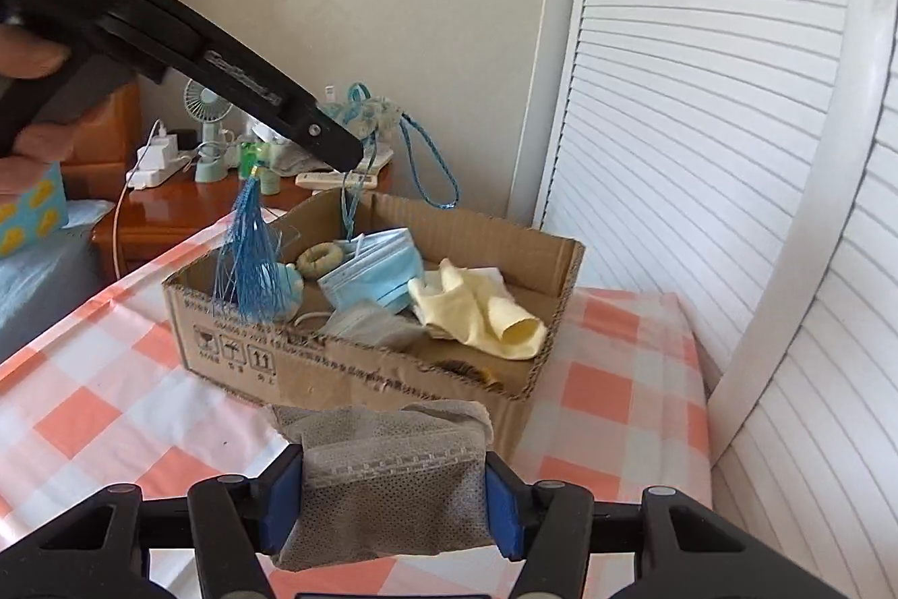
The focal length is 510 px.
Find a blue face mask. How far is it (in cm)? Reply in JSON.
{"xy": [377, 268], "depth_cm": 40.8}
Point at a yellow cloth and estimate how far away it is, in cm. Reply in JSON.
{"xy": [468, 307], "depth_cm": 38.1}
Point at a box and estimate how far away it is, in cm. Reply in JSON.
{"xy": [261, 362], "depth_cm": 31.4}
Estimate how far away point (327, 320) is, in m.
0.377
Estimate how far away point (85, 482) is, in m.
0.273
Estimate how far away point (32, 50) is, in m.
0.107
